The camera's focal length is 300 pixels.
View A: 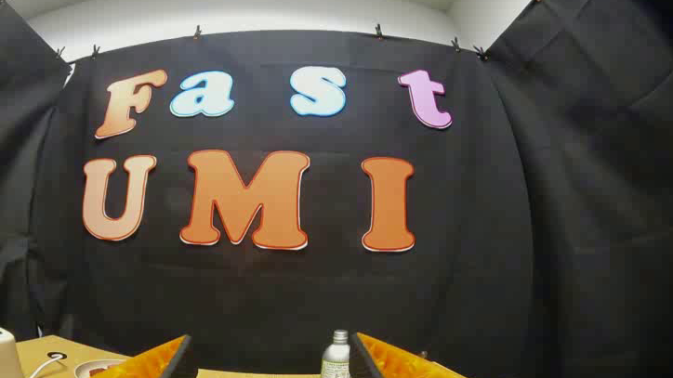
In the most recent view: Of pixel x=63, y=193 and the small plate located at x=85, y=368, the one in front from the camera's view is the small plate located at x=85, y=368.
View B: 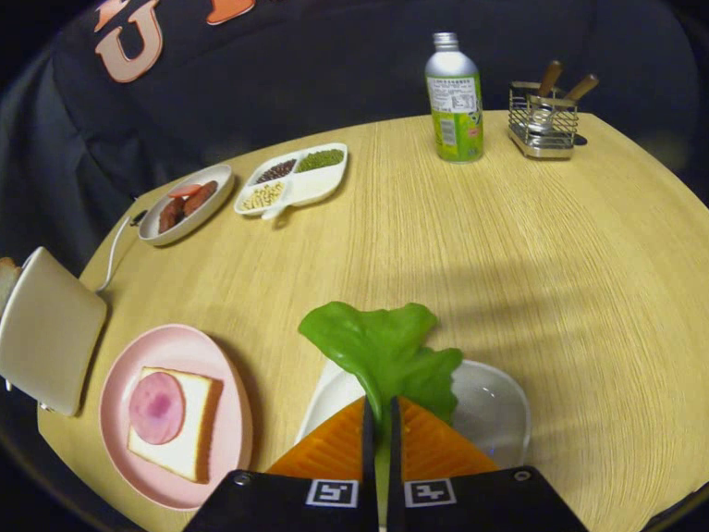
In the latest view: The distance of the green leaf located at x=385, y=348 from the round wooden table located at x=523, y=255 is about 16.2 cm.
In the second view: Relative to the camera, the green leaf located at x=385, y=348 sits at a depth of 16.7 cm.
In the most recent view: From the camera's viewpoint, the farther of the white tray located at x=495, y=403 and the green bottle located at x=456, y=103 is the green bottle.
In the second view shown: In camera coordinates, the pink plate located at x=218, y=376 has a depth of 22.3 cm.
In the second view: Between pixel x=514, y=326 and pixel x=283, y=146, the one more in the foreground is pixel x=514, y=326.
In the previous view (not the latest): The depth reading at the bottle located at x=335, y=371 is 45.1 cm.
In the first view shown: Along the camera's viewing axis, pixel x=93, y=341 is 67.8 cm out.
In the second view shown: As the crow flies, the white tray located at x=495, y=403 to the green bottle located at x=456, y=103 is 33.1 cm.
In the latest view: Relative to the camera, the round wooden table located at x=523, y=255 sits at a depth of 23.7 cm.
